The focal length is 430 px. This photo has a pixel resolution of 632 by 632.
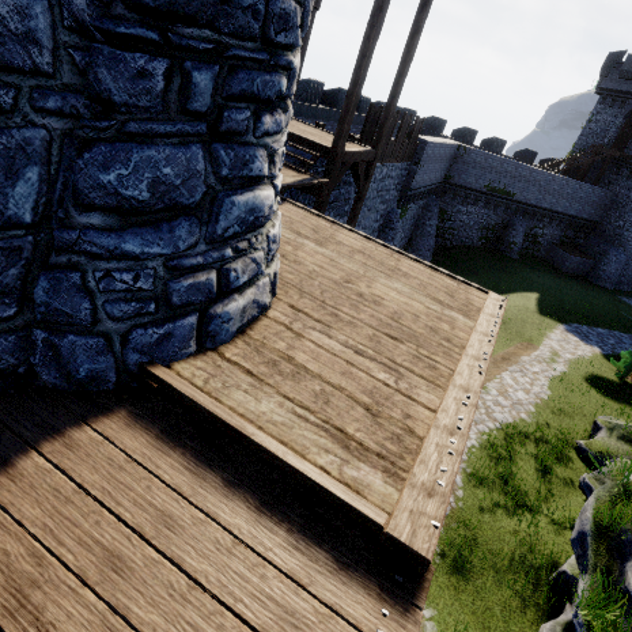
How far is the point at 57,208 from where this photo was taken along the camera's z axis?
271 centimetres

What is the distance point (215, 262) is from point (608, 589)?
24.7 ft

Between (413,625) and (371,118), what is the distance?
50.0 feet

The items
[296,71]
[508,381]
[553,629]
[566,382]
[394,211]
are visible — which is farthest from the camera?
[394,211]

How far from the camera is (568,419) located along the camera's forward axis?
15.1 m

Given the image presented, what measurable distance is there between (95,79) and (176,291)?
4.86 ft

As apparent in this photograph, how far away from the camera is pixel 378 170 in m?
18.2

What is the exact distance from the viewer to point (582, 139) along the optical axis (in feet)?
122

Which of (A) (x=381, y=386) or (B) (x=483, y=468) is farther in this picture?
(B) (x=483, y=468)

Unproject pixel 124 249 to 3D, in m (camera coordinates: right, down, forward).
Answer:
(-1.27, -0.46, 2.95)

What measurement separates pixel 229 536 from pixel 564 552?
9.73 m

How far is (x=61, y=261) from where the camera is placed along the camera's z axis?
2.85 m

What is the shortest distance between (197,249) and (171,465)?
1.59 meters

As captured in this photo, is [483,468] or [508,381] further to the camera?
[508,381]

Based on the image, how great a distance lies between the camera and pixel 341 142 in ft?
36.1

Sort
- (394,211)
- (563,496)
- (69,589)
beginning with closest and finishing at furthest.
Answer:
(69,589)
(563,496)
(394,211)

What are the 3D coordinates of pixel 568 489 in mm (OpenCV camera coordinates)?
(6965, 4718, 11986)

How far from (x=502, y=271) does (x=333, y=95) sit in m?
17.6

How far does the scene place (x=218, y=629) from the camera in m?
2.22

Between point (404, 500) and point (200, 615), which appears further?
point (404, 500)

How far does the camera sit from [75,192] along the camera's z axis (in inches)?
107

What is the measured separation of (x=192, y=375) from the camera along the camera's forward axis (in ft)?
11.2

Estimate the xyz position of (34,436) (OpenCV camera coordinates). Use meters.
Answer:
(-1.70, 0.72, 2.80)
